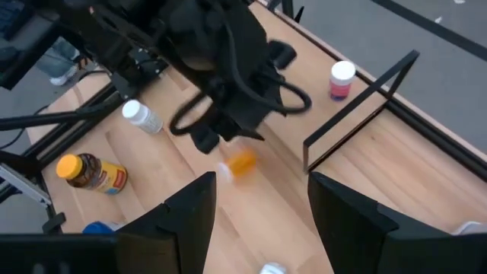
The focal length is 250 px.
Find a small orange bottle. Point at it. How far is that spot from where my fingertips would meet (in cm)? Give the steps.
Where the fingertips would meet: at (265, 180), depth: about 10.9 cm
Small orange bottle: at (239, 164), depth: about 52.7 cm
Ahead = object depth - fingertip depth = 52.7 - 10.9 = 41.8 cm
Right of the fingertips: about -1.4 cm
Down from the fingertips: about 3.7 cm
Straight-line distance = sqrt(ahead^2 + right^2 + down^2) = sqrt(41.8^2 + (-1.4)^2 + 3.7^2) = 42.0 cm
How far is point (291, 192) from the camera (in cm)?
48.5
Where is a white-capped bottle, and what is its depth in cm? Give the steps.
Pixel: (142, 118)
Edge pixels: (124, 106), (161, 128)
Span in pixels = sqrt((161 - 124)^2 + (128 - 106)^2) = 43 px
True span: about 10.0 cm
Depth = focal length * true span / span in pixels = 250 * 10.0 / 43 = 58.1 cm
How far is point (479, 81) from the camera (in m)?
1.277
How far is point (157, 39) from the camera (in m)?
0.227
